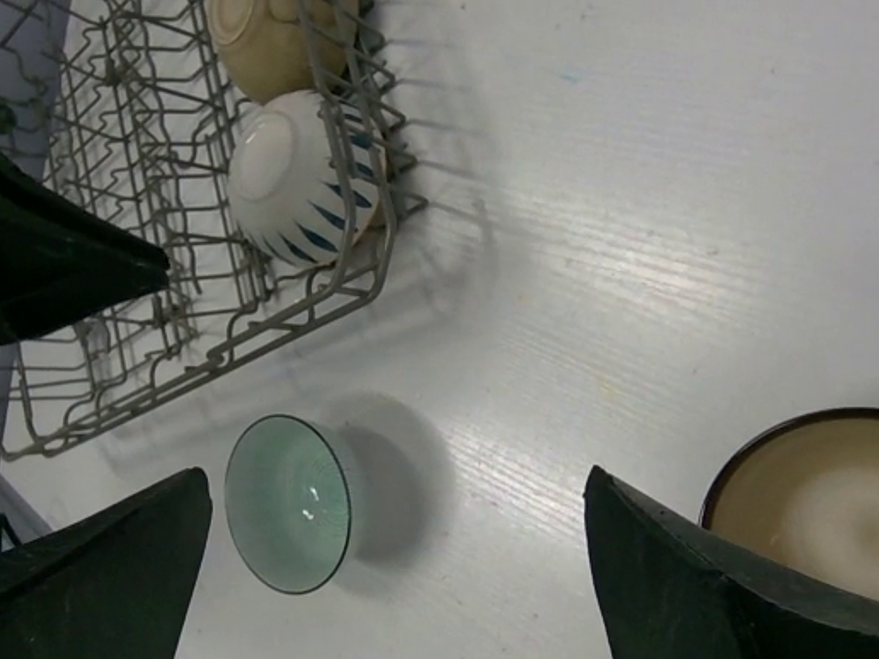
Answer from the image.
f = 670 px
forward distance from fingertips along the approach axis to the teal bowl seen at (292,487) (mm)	171
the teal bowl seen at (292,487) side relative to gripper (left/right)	left
